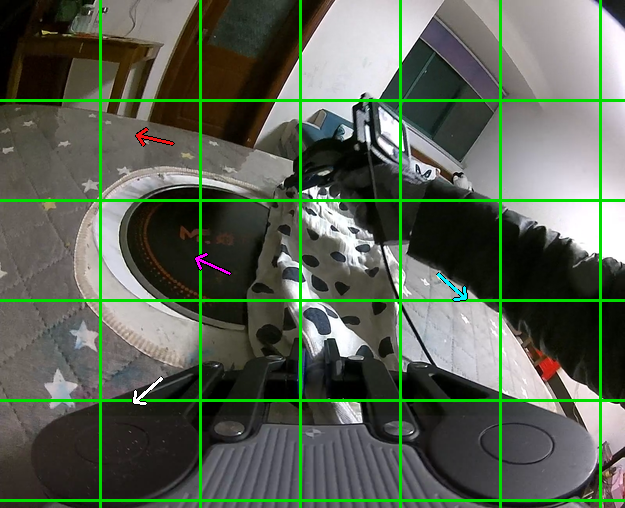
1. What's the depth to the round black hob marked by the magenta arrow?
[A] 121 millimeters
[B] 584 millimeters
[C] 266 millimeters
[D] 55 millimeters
[C] 266 millimeters
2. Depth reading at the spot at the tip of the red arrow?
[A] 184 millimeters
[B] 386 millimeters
[B] 386 millimeters
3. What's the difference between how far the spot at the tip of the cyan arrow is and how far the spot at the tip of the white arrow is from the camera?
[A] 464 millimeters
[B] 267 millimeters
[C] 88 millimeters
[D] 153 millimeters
[A] 464 millimeters
